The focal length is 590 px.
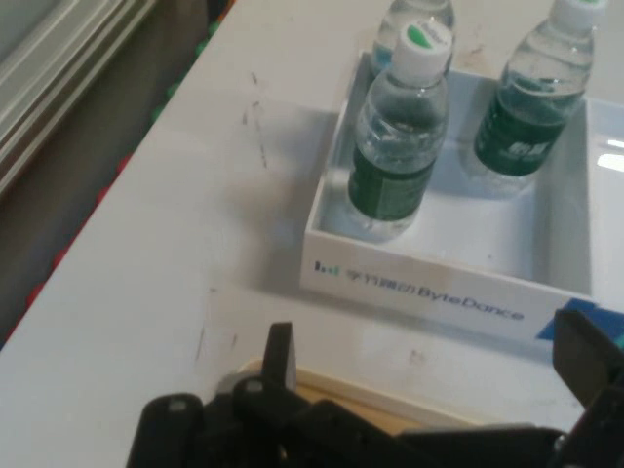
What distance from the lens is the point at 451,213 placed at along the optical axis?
50.9 centimetres

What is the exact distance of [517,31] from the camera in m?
0.66

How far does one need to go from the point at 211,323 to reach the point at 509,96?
27.9cm

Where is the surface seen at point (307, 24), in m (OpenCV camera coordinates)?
(-0.006, -0.225, 0.638)

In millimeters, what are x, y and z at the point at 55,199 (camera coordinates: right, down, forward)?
(-333, -44, 768)

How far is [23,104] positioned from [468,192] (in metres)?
0.44

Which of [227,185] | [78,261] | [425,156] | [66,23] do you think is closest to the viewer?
[425,156]

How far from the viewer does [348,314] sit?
1.476 feet

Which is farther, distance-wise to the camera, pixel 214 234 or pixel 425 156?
pixel 214 234

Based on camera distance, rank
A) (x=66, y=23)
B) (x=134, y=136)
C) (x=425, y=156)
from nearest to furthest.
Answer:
1. (x=425, y=156)
2. (x=66, y=23)
3. (x=134, y=136)

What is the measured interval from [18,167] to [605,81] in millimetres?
606

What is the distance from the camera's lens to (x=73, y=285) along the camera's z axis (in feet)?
1.47

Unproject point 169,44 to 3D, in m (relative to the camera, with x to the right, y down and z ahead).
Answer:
(-0.243, -0.319, 1.002)

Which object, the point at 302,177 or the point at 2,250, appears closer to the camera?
the point at 302,177

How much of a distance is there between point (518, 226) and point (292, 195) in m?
0.20

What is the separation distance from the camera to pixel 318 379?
0.41 m

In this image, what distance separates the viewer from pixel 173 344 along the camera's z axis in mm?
425

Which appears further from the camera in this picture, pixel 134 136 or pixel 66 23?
pixel 134 136

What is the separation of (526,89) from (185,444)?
1.300 ft

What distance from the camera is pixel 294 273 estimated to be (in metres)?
0.47

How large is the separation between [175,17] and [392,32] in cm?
66.4

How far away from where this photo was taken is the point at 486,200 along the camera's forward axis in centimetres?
51.9

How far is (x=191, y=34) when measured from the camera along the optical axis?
108.9cm
